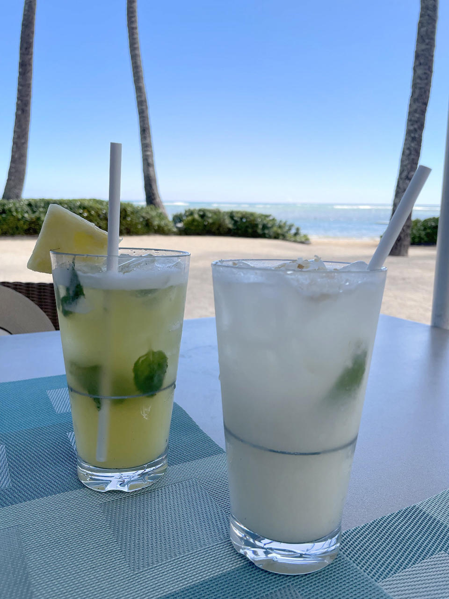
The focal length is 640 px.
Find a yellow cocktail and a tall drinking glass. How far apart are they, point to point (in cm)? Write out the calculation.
Yellow cocktail: pixel (120, 361), depth ~ 38.7 cm
Tall drinking glass: pixel (291, 401), depth ~ 32.1 cm
Difference in the image plane ~ 9.7 cm
Depth difference = 38.7 - 32.1 = 6.6 cm
Straight-line distance = sqrt(difference in the image plane**2 + depth difference**2) = sqrt(9.7**2 + 6.6**2) = 11.7 cm
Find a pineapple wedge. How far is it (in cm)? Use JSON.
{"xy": [65, 237], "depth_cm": 40.3}
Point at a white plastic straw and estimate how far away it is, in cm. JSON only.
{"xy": [111, 266], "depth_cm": 37.5}
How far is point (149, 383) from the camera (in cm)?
39.7
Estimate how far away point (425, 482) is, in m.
0.390
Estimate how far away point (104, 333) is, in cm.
38.3
